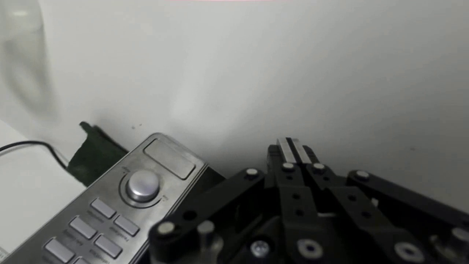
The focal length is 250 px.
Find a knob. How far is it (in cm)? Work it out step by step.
Pixel: (144, 180)
Endpoints: (142, 170), (142, 202)
Apparent size = 202 - 170 = 32 px
True size ≈ 3.2 cm
Distance = focal length × true size / apparent size = 250 × 3.2 / 32 = 25.0 cm
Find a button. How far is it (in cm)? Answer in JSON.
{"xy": [104, 244], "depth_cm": 21.4}
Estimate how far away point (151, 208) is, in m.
0.250
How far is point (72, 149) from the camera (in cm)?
47.6
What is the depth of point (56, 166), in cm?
52.3
